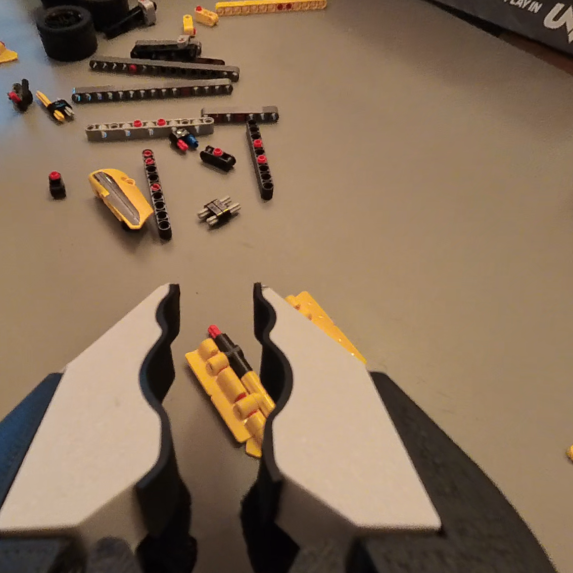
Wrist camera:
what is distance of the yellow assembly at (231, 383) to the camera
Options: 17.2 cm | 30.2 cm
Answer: 17.2 cm
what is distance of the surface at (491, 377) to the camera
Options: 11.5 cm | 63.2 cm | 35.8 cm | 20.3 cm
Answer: 20.3 cm
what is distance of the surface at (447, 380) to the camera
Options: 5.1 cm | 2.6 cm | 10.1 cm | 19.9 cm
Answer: 19.9 cm
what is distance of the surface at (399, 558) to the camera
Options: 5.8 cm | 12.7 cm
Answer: 5.8 cm
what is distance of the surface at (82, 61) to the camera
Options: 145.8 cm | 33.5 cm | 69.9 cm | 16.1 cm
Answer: 33.5 cm
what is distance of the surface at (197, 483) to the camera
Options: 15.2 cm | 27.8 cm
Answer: 15.2 cm
